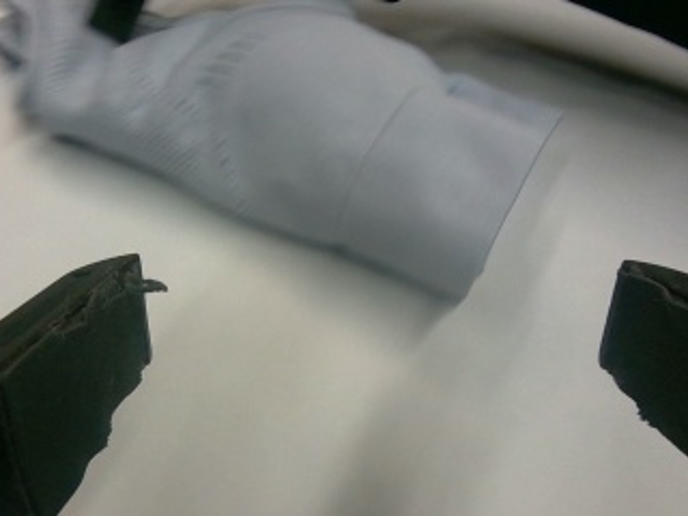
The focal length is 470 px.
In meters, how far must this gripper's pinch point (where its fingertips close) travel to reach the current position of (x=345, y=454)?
0.08

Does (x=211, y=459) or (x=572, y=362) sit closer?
(x=211, y=459)

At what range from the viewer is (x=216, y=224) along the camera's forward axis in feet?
0.73

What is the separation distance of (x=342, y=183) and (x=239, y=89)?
6.3 cm

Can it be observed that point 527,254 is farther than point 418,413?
Yes

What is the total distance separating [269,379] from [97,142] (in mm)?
151

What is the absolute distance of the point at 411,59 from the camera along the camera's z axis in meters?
0.21

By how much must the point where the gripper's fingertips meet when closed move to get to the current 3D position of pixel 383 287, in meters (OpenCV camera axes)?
(0.011, 0.005, 0.094)

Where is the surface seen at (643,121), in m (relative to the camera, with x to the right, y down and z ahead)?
(0.182, -0.083, 0.286)

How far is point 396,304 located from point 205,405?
0.288 ft

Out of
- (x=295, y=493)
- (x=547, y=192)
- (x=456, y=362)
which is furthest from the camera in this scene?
(x=547, y=192)

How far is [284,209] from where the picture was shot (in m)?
0.21

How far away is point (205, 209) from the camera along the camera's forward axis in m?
0.23

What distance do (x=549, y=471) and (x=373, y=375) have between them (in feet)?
0.23

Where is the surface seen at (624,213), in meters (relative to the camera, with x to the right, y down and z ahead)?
(0.143, -0.022, 0.240)

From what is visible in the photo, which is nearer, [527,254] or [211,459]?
[211,459]

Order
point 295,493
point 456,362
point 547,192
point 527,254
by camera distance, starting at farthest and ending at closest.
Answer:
1. point 547,192
2. point 527,254
3. point 456,362
4. point 295,493

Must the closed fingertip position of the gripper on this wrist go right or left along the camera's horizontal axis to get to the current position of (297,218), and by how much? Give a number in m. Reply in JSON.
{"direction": "left", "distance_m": 0.027}

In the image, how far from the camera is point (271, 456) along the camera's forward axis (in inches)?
6.45

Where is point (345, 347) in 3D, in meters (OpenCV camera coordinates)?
(0.000, 0.036, 0.190)

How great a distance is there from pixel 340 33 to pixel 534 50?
186mm

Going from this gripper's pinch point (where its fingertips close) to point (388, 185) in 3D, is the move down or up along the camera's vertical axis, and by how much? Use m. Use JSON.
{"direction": "up", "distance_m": 0.037}

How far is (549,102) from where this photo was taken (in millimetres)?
294

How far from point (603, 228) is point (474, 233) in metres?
0.09

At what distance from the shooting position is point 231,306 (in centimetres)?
19.8

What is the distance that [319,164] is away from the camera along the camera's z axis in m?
0.20

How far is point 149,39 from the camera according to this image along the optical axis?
0.770 feet
